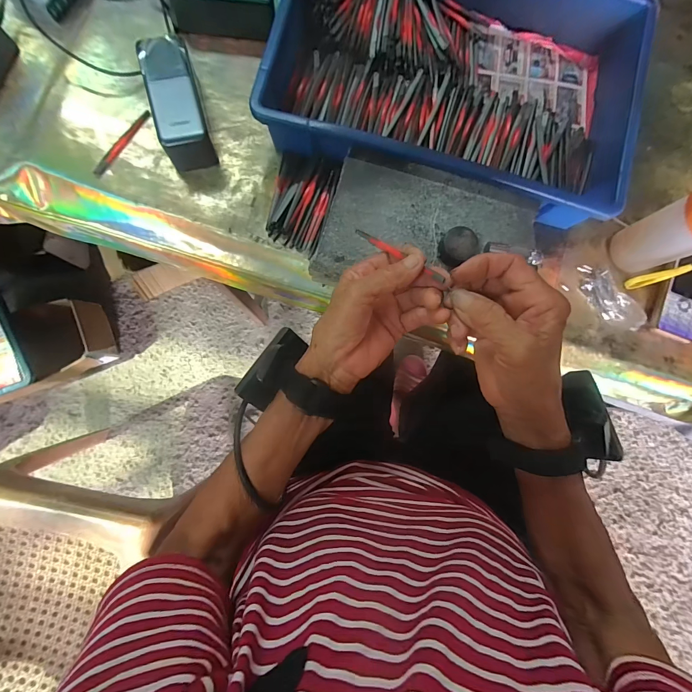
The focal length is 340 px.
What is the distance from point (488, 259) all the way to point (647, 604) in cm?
129.1

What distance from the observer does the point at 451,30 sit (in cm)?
44.2

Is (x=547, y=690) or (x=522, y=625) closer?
(x=547, y=690)

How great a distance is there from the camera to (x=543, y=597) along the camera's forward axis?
23.2 centimetres

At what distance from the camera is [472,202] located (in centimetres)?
38.3

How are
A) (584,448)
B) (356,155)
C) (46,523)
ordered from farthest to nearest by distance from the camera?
(46,523) > (356,155) > (584,448)

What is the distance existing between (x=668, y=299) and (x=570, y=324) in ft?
0.414

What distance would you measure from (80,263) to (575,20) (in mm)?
1077

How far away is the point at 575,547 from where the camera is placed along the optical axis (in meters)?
0.257

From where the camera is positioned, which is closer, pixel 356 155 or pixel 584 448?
pixel 584 448

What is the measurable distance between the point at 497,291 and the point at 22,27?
25.98 inches

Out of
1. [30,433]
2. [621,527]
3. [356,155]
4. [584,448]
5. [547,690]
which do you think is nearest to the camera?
[547,690]

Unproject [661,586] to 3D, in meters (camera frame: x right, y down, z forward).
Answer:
(0.876, 0.668, 0.938)

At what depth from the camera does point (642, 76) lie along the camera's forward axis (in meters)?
0.389

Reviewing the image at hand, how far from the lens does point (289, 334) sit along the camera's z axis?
11.35 inches

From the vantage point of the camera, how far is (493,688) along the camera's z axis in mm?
168

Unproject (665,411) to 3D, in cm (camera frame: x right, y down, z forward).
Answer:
(43.4, 8.9, 45.9)

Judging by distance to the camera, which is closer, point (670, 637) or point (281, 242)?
point (281, 242)

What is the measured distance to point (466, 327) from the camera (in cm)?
23.6

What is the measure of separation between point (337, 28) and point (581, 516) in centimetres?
55.7

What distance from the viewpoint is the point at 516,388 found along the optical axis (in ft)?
0.696

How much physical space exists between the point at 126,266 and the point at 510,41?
818mm

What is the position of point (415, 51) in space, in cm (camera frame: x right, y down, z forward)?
(8.4, -35.9, 41.1)
